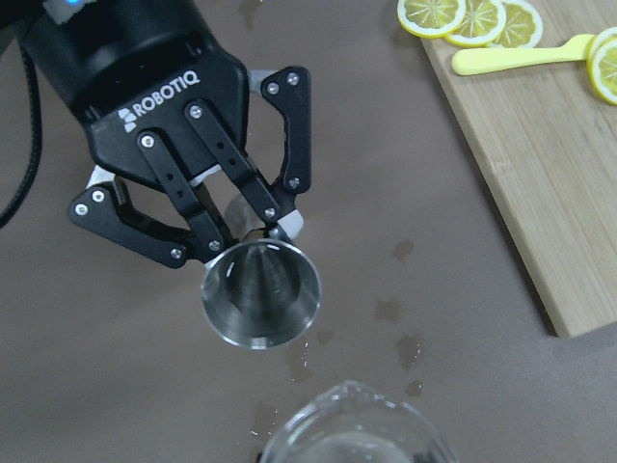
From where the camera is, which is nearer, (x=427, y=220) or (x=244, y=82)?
(x=244, y=82)

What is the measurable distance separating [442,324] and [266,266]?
218 millimetres

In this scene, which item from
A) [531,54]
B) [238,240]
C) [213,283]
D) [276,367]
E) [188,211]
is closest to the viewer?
[213,283]

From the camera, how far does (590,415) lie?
13.45 inches

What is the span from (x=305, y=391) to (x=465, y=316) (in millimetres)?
141

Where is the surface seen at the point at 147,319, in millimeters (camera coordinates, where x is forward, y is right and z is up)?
(365, -133, -73)

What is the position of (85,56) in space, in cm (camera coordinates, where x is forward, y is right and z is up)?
(17.5, -8.8, 6.8)

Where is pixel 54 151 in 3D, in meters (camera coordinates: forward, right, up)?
(0.398, -0.228, 0.070)

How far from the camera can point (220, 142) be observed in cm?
19.7

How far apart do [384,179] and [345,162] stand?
0.121 feet

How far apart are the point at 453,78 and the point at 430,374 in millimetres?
249

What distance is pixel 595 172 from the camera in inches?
14.34

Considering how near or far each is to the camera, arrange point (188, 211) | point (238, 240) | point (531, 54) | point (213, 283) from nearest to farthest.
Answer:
point (213, 283)
point (188, 211)
point (238, 240)
point (531, 54)

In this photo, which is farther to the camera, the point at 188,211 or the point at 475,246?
the point at 475,246

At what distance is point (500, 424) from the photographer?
1.121 feet

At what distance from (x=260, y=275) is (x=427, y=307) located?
0.210 metres

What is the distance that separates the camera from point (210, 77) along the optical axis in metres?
0.194

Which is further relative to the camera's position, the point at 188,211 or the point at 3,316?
the point at 3,316

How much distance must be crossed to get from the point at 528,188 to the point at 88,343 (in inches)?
14.96

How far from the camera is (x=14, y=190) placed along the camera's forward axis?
0.391 meters

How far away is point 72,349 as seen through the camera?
36.1cm

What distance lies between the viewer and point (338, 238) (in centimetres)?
37.6

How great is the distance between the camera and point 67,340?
0.363 metres
